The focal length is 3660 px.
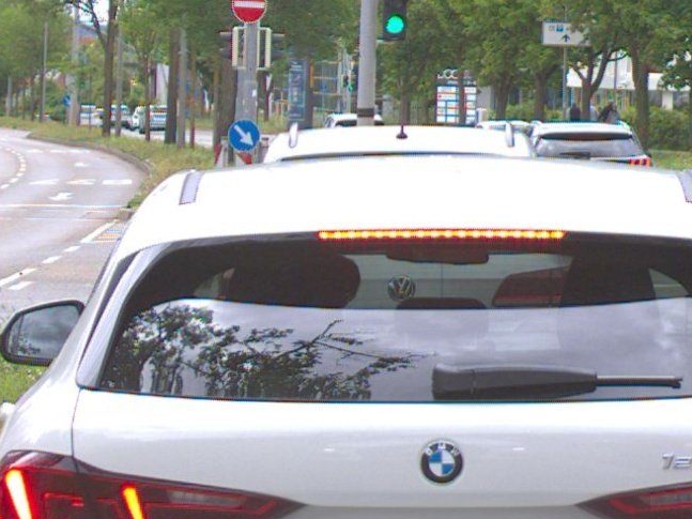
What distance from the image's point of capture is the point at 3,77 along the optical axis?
2244 cm

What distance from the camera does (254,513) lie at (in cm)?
618

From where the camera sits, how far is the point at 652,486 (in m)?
6.17

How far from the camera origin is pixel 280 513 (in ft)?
20.3
